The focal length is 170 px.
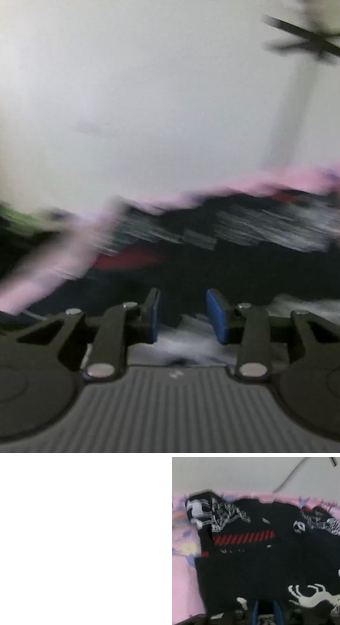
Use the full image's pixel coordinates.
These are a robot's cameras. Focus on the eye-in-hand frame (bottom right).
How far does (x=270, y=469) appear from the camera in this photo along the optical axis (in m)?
0.487

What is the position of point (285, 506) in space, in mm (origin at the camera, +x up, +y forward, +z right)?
(97, 453, 80)

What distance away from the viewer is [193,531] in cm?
29.2

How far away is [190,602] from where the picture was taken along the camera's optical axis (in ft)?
0.534

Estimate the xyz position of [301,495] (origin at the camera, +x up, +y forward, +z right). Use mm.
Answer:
(170, 578, 161)

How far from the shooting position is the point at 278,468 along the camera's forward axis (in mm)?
494

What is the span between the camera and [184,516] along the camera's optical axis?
0.343 metres

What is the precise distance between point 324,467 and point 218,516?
47.2 centimetres

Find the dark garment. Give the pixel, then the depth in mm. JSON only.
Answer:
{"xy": [274, 554], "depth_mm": 240}

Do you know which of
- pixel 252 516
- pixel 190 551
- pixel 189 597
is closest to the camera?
pixel 189 597

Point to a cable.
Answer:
(291, 473)

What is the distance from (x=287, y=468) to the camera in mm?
504

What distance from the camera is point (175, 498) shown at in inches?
16.57

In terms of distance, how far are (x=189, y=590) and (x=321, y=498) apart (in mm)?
599

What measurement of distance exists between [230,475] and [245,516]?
204 millimetres

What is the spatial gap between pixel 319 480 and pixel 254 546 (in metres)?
0.466

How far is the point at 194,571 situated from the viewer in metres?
0.204

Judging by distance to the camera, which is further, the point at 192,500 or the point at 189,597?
the point at 192,500

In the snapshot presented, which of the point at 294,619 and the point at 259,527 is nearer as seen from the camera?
the point at 294,619
